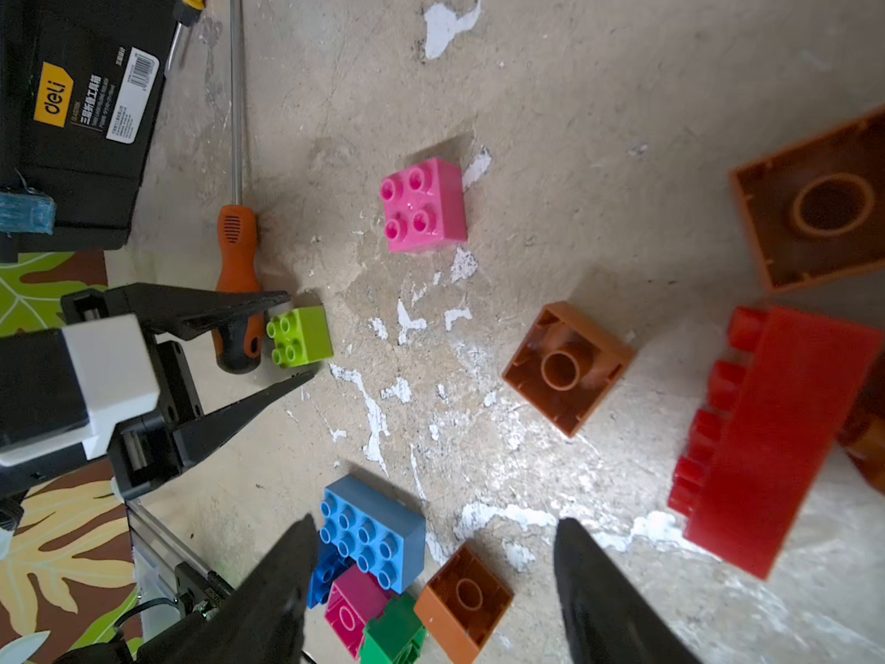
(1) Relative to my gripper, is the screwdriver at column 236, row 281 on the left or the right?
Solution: Left, as far as I can tell.
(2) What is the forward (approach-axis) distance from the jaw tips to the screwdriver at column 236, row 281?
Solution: The screwdriver at column 236, row 281: 18.1 cm.
